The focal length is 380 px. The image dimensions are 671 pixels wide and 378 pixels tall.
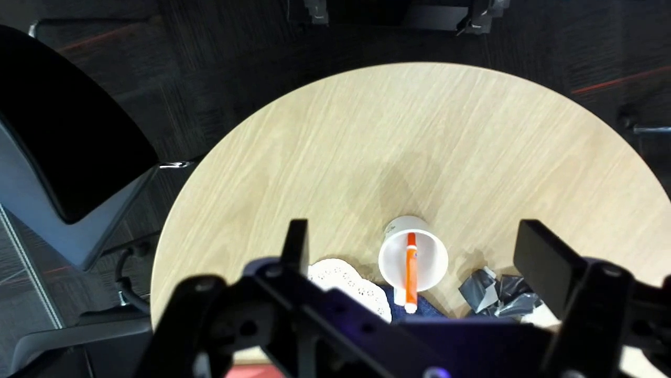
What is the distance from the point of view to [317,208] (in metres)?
0.61

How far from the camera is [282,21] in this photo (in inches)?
47.80

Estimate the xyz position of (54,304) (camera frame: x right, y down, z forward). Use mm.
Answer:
(-1110, 446, 1507)

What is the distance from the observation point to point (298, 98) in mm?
561

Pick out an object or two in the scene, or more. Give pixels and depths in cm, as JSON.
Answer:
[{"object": "marker", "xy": [411, 272], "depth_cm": 51.9}, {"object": "mug", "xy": [430, 262], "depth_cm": 56.6}]

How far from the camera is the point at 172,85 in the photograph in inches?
50.49

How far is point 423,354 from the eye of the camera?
74mm

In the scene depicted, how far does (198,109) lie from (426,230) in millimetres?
1018

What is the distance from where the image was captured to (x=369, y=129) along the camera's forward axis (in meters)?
0.57

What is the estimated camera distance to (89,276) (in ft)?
4.84

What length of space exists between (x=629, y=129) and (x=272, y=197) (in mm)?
1243

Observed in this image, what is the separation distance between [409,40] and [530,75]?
404 millimetres

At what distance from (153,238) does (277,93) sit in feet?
2.29

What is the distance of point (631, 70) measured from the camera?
3.981 feet

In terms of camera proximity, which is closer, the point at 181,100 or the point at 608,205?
the point at 608,205

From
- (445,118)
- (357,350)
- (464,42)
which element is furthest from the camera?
(464,42)

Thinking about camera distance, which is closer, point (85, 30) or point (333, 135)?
point (333, 135)

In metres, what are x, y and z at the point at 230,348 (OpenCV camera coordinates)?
(-0.031, 0.046, 0.111)
